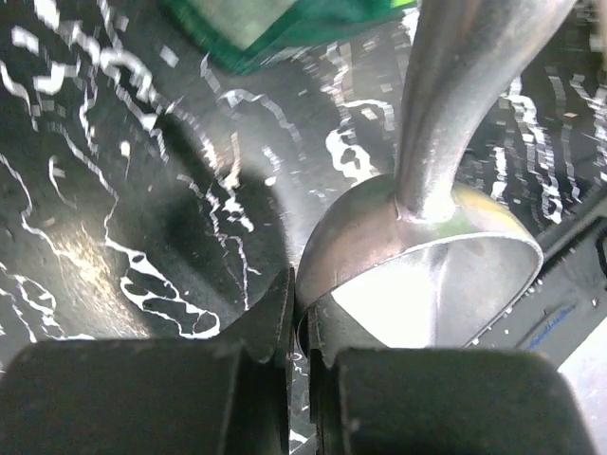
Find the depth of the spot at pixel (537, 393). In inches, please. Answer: 1.2 inches
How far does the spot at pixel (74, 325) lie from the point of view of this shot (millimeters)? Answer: 218 millimeters
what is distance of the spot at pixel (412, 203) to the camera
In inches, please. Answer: 3.5 inches
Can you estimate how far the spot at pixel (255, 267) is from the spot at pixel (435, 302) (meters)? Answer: 0.134 meters
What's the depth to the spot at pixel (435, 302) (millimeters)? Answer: 160 millimeters
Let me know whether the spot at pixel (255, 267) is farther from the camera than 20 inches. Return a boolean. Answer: false
